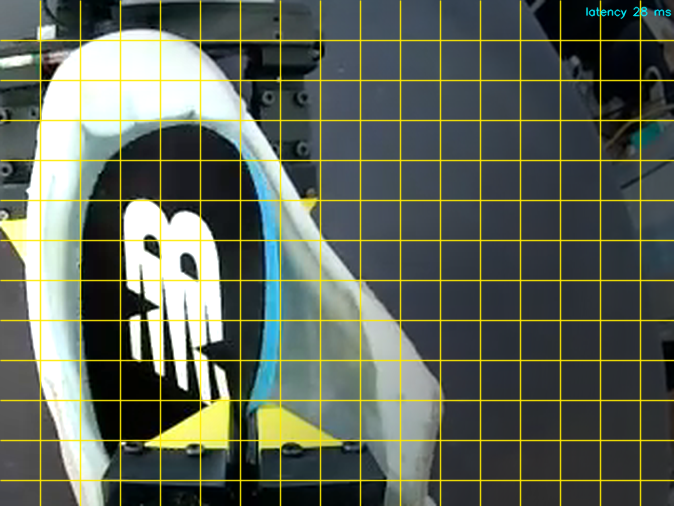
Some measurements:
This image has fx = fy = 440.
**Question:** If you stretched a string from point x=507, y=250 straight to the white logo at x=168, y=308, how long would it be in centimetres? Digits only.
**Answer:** 21.4

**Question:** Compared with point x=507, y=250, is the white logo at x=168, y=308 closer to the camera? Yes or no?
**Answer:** Yes.

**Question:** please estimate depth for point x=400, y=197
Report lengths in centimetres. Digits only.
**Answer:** 24.3

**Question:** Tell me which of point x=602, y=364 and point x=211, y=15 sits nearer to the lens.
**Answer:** point x=211, y=15

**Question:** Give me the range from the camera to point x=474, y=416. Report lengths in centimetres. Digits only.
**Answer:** 22.3

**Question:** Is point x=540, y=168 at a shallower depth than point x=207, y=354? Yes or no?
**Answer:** No.

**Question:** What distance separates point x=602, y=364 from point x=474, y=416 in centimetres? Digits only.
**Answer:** 12.8

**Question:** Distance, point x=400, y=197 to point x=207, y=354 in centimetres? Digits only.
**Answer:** 15.9

